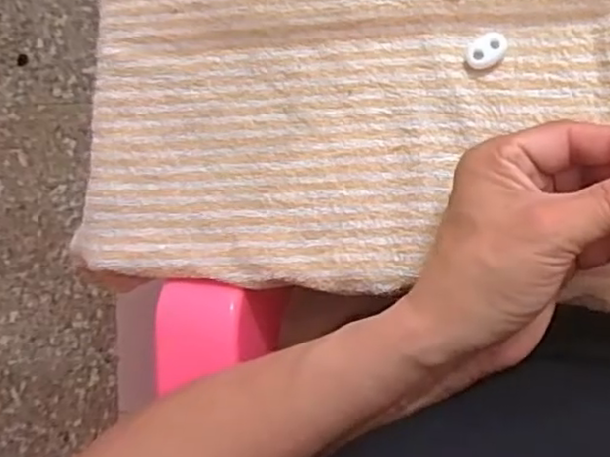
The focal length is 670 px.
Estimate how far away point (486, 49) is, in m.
0.347
